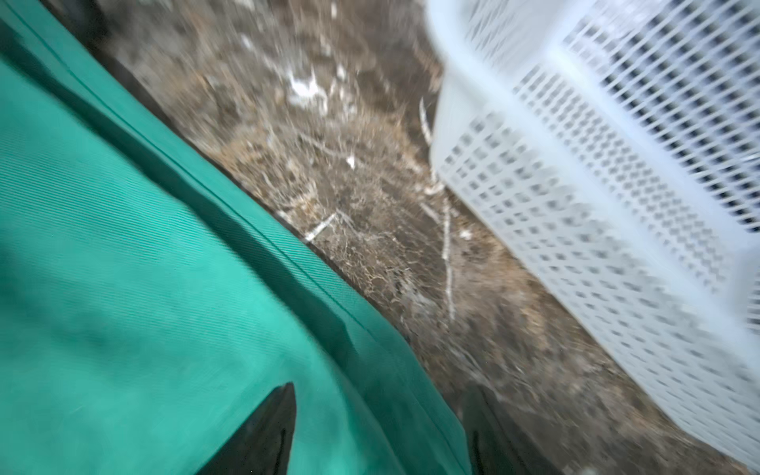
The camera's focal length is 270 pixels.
Q1. how far left right up down to get on the white slotted plastic basket near <597, 135>
(Unit: inches)
A1. right 8.1 inches, up 2.4 inches

Q2. In the direction the gripper is pointing, how far off is the white slotted plastic basket near <597, 135>? (Unit: inches)
A2. 8.0 inches

